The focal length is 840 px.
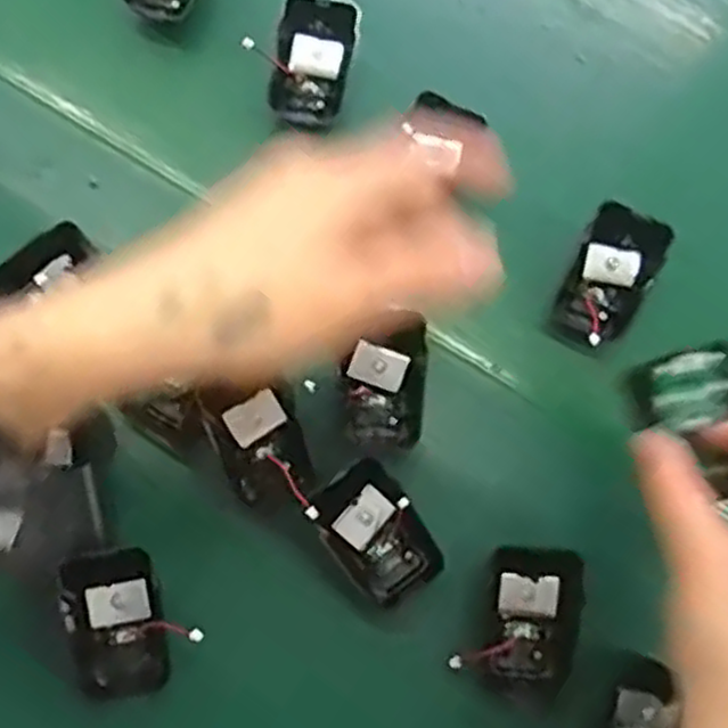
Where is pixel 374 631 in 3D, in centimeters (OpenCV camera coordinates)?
(0.5, 13.2, 41.0)

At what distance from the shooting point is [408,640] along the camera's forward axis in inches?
16.03

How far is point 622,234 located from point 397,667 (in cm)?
25.0

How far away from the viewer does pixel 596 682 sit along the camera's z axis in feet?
1.251

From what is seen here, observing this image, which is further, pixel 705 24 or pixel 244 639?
pixel 705 24

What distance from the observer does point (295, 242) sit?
0.279m

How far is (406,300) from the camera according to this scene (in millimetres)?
276

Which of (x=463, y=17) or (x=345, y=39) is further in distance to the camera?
(x=463, y=17)

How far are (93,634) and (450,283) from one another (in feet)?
0.822

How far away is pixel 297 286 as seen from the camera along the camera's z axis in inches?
10.67

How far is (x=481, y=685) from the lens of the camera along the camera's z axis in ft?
1.293

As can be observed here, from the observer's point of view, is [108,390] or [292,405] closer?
[108,390]

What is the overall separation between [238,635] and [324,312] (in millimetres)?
207

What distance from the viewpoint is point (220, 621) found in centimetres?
40.5

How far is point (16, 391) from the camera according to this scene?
277 mm

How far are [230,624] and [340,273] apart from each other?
0.213 m

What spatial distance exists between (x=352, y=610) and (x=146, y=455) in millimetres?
131

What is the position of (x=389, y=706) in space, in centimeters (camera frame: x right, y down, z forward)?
(1.2, 16.5, 40.0)

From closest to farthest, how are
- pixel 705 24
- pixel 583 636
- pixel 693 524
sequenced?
pixel 693 524
pixel 583 636
pixel 705 24

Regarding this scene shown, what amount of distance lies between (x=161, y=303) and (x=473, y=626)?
22.8cm

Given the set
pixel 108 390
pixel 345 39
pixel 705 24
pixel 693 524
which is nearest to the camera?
pixel 108 390

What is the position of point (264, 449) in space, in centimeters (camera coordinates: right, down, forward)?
(-5.0, 4.3, 42.1)

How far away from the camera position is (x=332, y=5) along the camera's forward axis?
469 millimetres
